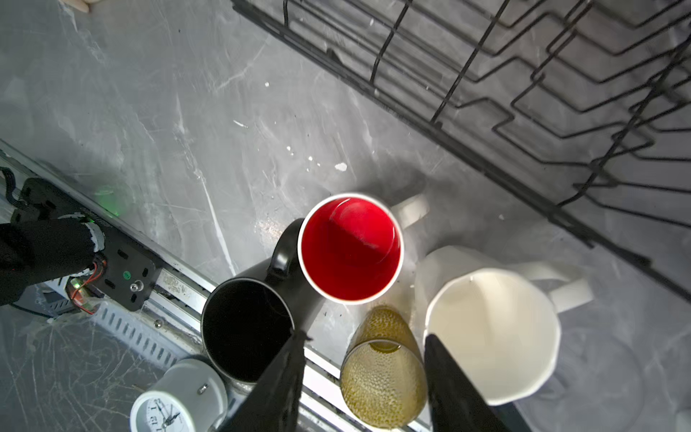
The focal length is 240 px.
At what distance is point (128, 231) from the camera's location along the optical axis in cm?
30.1

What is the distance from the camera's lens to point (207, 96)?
0.912ft

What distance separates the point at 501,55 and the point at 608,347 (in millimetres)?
305

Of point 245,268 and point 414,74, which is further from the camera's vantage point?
point 245,268

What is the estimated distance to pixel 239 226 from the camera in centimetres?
28.7

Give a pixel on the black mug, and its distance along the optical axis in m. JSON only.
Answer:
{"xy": [243, 328], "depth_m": 0.229}

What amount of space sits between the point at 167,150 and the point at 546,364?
405 mm

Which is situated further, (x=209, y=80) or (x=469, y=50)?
(x=209, y=80)

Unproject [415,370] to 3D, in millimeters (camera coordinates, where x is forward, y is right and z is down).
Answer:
(228, 51, 143)

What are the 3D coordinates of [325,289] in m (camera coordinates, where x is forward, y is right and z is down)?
(0.205, -0.030, 0.064)

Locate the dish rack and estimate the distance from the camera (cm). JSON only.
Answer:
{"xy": [486, 166], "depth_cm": 25.2}

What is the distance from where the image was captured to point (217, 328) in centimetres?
20.5

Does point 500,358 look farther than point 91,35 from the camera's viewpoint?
No

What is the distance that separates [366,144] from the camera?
26.4 cm

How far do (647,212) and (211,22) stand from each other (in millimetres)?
496

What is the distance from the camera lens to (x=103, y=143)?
297mm

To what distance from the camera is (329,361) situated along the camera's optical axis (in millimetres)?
289

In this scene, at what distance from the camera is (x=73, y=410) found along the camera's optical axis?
0.32m

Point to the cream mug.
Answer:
(493, 337)

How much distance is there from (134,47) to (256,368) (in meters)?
0.36

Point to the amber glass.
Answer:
(382,377)
